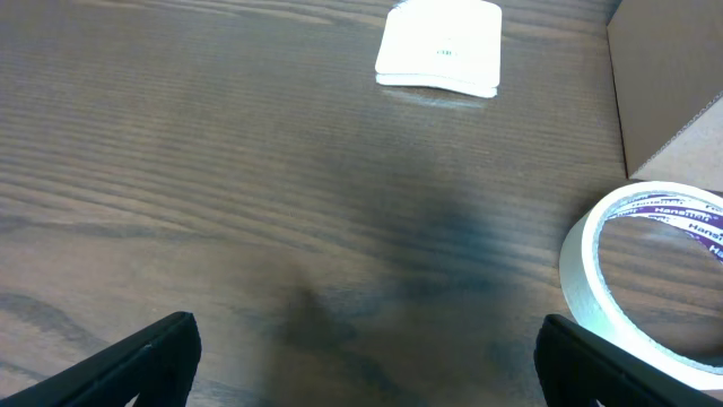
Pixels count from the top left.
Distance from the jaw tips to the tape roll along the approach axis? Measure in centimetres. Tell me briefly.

Looks like 9.0 cm.

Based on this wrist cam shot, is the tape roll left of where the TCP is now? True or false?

false

